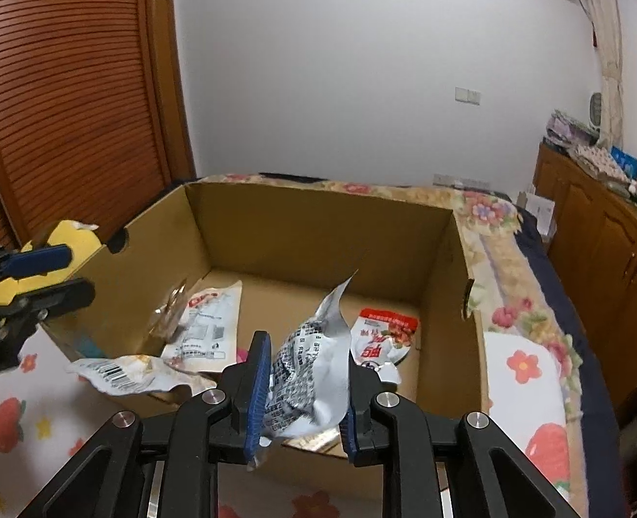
1. Depth of the spot at pixel [150, 37] from the viewer? No need to be exact.
About 78 centimetres.
2. How distant is the spot at pixel [150, 37] from the spot at pixel [332, 113]? No need to be exact.
About 123 centimetres.
3. The spot at pixel [461, 317] — depth? No need to be exact.
About 18 centimetres.
4. Of the two, the spot at pixel [332, 113] and the spot at pixel [408, 426], which is closest to the camera?
The spot at pixel [408, 426].
